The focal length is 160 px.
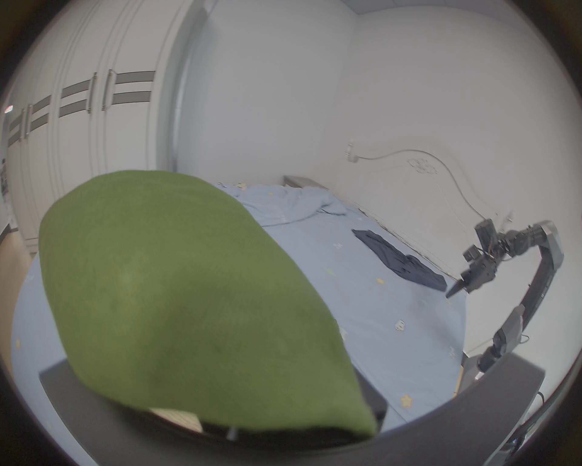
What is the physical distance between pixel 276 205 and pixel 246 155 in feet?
3.31

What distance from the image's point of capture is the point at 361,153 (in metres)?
1.25

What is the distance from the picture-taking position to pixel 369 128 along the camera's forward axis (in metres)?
1.16

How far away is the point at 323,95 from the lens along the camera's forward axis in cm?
139.1

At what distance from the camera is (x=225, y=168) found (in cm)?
142.6

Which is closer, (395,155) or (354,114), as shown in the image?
(395,155)

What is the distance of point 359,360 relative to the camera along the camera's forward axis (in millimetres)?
281

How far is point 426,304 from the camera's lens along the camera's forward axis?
1.591ft

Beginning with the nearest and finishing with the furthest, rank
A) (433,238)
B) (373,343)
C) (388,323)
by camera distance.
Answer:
(373,343), (388,323), (433,238)

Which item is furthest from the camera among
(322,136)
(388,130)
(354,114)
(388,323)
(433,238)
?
(322,136)

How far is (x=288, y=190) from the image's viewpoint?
1020mm

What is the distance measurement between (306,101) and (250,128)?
2.259 feet

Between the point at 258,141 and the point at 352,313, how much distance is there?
5.313 ft

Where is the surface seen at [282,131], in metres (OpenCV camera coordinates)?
(-0.092, -1.069, 1.478)

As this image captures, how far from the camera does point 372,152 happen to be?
116.3cm

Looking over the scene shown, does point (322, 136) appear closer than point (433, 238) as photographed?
No

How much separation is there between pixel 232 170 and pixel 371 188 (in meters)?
1.33

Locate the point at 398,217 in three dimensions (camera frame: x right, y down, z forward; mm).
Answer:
(826, -122, 1051)

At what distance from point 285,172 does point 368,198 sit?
3.284ft

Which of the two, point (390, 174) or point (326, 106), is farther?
point (326, 106)

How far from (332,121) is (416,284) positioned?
5.805ft

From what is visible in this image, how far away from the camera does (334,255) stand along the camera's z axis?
0.63 meters

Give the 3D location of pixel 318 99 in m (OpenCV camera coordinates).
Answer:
(0.302, -1.488, 1.401)
